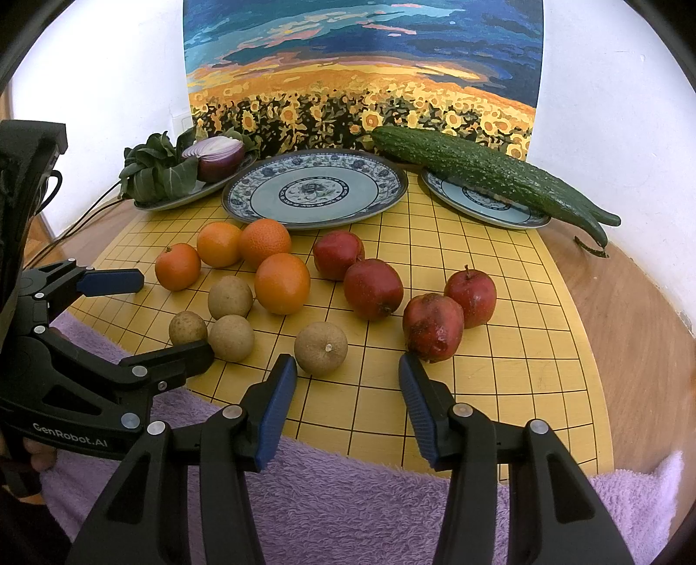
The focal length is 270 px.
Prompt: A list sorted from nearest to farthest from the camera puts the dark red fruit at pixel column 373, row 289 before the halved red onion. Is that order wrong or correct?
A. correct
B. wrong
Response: A

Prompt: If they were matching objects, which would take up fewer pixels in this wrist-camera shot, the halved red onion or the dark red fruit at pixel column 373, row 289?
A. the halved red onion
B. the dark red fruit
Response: A

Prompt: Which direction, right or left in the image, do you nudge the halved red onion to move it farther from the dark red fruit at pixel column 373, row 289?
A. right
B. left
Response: B

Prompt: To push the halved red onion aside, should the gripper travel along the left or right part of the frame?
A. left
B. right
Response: A

